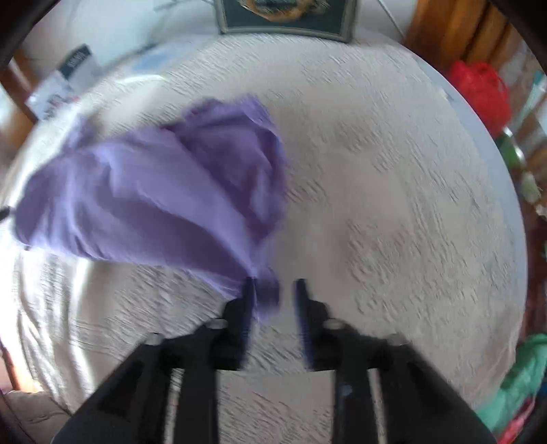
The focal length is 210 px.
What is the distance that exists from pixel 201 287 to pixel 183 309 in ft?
0.08

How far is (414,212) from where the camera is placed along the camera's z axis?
0.562ft

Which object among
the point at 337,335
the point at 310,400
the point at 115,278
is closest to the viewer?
the point at 337,335

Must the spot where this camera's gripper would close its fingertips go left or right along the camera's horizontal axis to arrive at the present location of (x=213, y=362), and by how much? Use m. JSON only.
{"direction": "left", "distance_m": 0.022}

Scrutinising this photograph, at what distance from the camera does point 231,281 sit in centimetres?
13.3

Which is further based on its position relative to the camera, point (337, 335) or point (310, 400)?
point (310, 400)

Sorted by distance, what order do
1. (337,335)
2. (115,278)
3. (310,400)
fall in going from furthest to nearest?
(115,278), (310,400), (337,335)

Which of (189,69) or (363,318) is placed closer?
(363,318)

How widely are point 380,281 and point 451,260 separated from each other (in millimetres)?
94

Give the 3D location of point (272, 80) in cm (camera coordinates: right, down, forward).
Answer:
(-0.1, -20.7, 23.8)

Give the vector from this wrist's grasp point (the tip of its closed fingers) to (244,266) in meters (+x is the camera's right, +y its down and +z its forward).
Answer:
(-0.020, -0.012, 0.006)

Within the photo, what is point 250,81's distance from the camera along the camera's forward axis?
0.24m

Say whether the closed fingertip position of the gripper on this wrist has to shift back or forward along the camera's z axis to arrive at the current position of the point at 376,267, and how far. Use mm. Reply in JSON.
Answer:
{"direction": "forward", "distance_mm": 28}

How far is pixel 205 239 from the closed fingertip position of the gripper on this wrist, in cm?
5.3

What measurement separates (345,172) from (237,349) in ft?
0.57

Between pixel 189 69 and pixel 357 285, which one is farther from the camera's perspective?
pixel 189 69

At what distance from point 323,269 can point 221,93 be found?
0.25 meters

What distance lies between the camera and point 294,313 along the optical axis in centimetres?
14.9

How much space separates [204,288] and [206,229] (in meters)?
0.06

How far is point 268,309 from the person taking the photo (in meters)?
0.14

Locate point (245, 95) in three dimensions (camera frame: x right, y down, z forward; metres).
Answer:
(-0.035, -0.173, 0.229)

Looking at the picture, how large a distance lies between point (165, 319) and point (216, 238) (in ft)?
0.30

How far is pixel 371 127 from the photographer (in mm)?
206

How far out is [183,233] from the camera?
126 mm

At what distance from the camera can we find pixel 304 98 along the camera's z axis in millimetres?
223

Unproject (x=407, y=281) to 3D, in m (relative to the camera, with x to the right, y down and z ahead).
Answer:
(0.117, 0.045, 0.152)

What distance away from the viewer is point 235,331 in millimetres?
75
